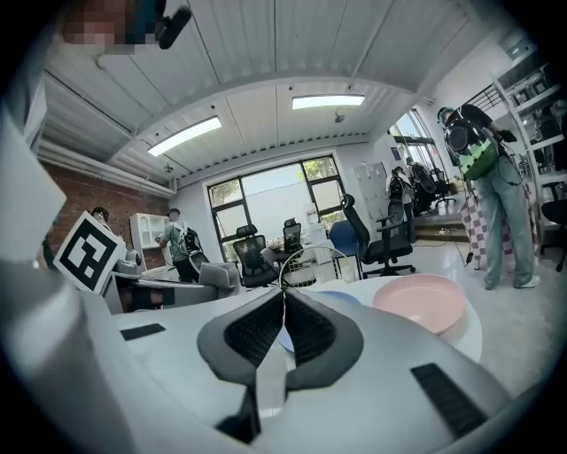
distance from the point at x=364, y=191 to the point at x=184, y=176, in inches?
Close to 174 inches.
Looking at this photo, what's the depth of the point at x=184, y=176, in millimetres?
I'd say 2917 millimetres.
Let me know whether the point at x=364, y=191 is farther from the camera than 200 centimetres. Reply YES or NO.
YES
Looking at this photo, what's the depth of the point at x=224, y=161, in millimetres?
Maybe 2973 millimetres.
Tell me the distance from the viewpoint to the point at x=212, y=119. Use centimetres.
It's roughly 134 centimetres from the lens.
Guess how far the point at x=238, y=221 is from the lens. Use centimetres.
Close to 328 centimetres.
